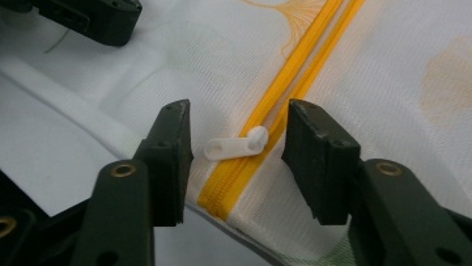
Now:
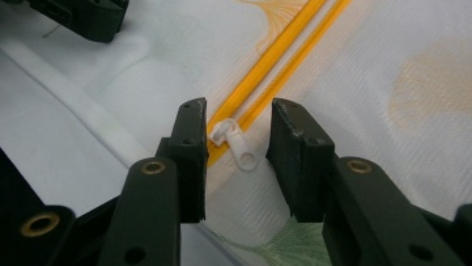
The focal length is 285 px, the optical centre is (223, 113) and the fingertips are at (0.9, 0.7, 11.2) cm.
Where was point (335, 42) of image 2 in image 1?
[357, 42]
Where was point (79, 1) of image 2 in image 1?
[96, 5]
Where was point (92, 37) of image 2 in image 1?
[106, 42]
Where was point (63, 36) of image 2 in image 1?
[68, 48]
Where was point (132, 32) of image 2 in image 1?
[143, 40]
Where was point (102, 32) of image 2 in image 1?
[118, 36]
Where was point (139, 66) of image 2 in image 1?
[154, 76]
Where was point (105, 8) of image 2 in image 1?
[123, 11]
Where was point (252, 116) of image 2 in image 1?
[284, 120]
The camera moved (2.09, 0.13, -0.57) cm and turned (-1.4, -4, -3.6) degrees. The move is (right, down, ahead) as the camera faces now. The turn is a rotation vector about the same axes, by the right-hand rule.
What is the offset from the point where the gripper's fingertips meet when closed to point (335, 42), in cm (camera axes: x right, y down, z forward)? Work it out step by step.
Same point in image 1: (357, 42)
Lens distortion: small
With the camera's turn undone = (357, 42) rotated by (1.4, 4, 3.6) degrees = (388, 41)
Parallax in x = 388 - 335 = 53 px
Pixels from centre = 388 - 223 = 165 px
Depth = (focal length * move right - pixels from centre * move ahead) / parallax = (285 * 2.09 - 165 * (-0.57)) / 53 = (595.65 - (-94.05)) / 53 = 689.7 / 53 = 13.0 cm
Right of the camera = (x - centre x) * depth / focal length = (335 - 223) * 13.0 / 285 = 5.1 cm
Down from the camera = (y - centre y) * depth / focal length = (42 - 113) * 13.0 / 285 = -3.2 cm
Offset = (right, down, depth) - fingertips = (5.1, -3.2, 13.0) - (0.9, 0.7, 11.2) = (4.2, -3.9, 1.8) cm
If I closed now, would that point be between the fingertips? no
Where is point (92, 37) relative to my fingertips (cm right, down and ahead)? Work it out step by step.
Same point in image 1: (106, 42)
Lens distortion: small
With the camera's turn undone = (106, 42) rotated by (1.4, 4, 3.6) degrees = (133, 30)
Parallax in x = 133 - 92 = 41 px
Pixels from centre = 133 - 223 = -90 px
Depth = (focal length * move right - pixels from centre * move ahead) / parallax = (285 * 2.09 - (-90) * (-0.57)) / 41 = (595.65 - 51.3) / 41 = 544.35 / 41 = 13.3 cm
Right of the camera = (x - centre x) * depth / focal length = (92 - 223) * 13.3 / 285 = -6.1 cm
Down from the camera = (y - centre y) * depth / focal length = (37 - 113) * 13.3 / 285 = -3.5 cm
Offset = (right, down, depth) - fingertips = (-6.1, -3.5, 13.3) - (0.9, 0.7, 11.2) = (-7.0, -4.2, 2.1) cm
If I closed now, would that point be between the fingertips? no
